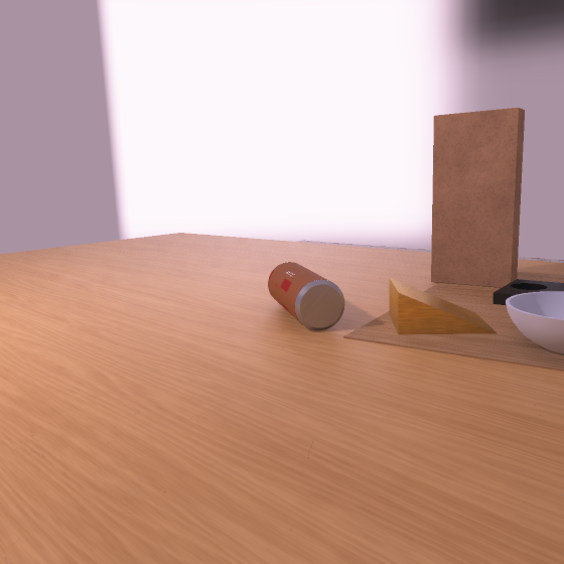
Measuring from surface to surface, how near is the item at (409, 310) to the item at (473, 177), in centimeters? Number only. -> 14.3
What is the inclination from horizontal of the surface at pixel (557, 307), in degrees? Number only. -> 61
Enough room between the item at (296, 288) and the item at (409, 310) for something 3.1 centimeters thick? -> yes
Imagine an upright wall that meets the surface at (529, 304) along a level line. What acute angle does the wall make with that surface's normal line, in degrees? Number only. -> 67
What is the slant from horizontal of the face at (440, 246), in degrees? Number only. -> 90
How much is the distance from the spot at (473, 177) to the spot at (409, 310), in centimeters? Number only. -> 28.0
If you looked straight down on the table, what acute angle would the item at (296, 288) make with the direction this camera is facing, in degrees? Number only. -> 14
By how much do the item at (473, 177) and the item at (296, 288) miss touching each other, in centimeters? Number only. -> 19.8
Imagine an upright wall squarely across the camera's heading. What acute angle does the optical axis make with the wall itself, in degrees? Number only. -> 79
